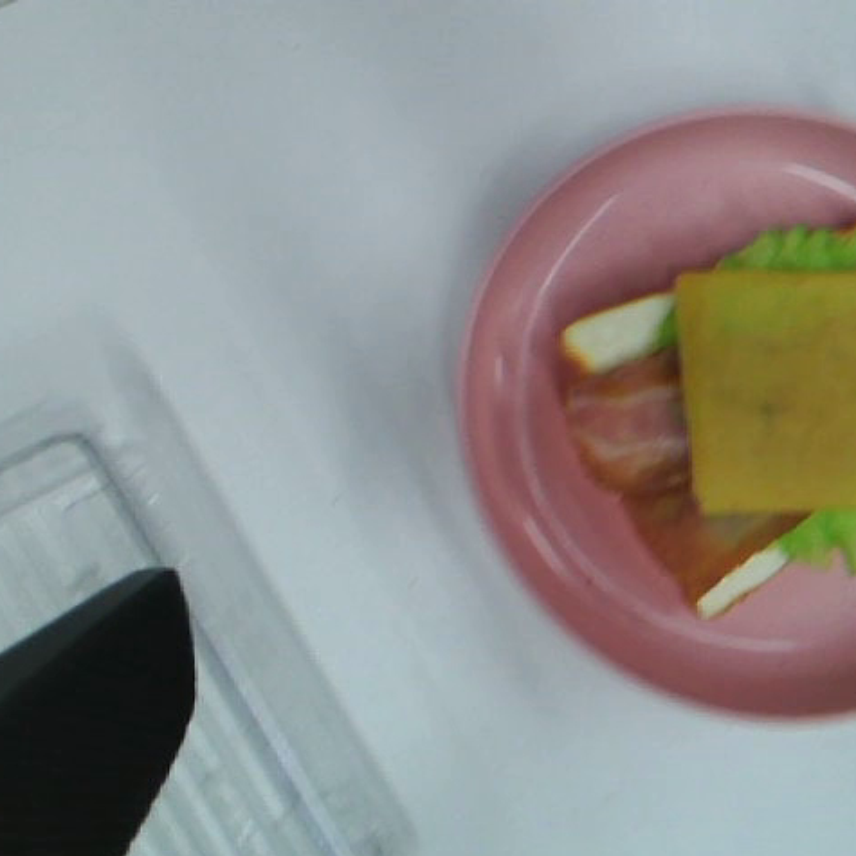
left or right from the gripper to the pink plate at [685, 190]: Right.
fingertips → the cheese slice at [817, 386]: 19.0 cm.
the pink plate ahead of fingertips along the approach axis: 21.6 cm.
